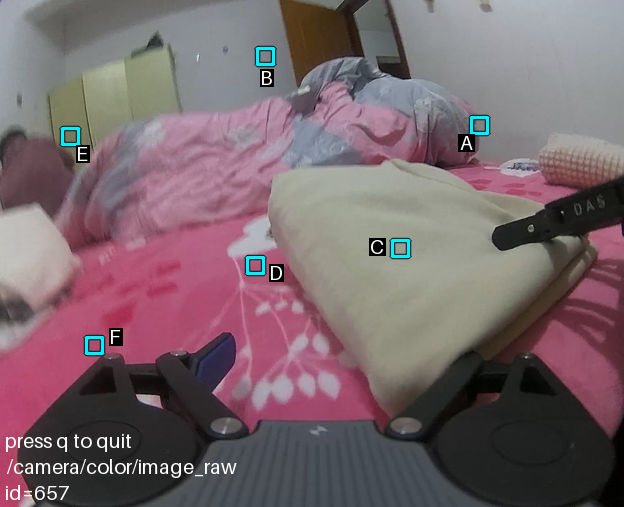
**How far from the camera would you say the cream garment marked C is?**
6.8in

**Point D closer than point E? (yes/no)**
yes

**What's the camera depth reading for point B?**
90.1in

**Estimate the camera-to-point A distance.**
57.8in

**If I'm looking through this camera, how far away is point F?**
9.3in

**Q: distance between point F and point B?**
109.6in

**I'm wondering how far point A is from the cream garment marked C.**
69.4in

